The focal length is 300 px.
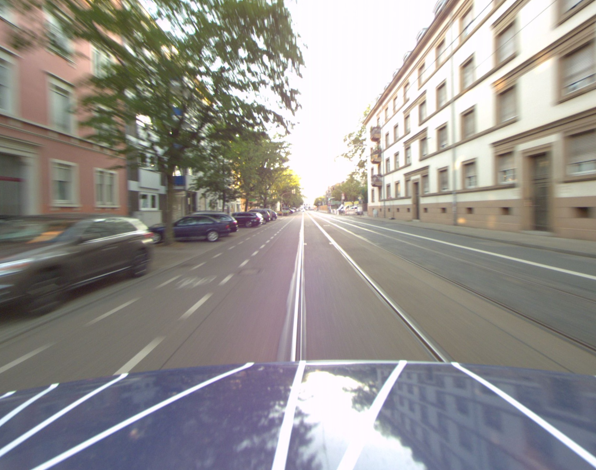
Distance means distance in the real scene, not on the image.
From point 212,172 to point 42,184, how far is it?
40.6 feet

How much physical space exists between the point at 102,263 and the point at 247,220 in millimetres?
20963

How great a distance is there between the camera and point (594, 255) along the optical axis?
29.2ft

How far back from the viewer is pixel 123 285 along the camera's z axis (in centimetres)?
734

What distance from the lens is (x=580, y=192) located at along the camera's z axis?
10860 millimetres

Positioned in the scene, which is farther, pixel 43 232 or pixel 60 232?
pixel 60 232

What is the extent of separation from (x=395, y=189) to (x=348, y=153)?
20.0m

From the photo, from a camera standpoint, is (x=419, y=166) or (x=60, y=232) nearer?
(x=60, y=232)

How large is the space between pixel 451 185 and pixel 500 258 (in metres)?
12.8

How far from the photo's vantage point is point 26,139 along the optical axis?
11453mm

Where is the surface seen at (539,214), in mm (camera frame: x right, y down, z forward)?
(11044, -961, 13289)

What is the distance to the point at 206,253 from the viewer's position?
12.5 meters

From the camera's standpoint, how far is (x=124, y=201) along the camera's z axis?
17840 millimetres

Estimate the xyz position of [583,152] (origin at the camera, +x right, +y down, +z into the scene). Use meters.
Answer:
(10.79, -3.12, 10.78)

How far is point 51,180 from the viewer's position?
41.6 feet

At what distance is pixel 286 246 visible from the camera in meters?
13.5

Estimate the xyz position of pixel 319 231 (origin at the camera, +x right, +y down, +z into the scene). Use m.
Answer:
(1.59, -0.35, 21.45)

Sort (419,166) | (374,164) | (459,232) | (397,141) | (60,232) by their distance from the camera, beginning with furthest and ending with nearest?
1. (374,164)
2. (397,141)
3. (419,166)
4. (459,232)
5. (60,232)

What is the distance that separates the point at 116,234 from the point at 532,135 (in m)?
16.5

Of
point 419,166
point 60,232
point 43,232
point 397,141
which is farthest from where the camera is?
point 397,141

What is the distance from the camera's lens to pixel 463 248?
37.9 feet

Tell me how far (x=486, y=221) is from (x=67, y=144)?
71.7 ft

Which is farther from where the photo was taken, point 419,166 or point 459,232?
point 419,166
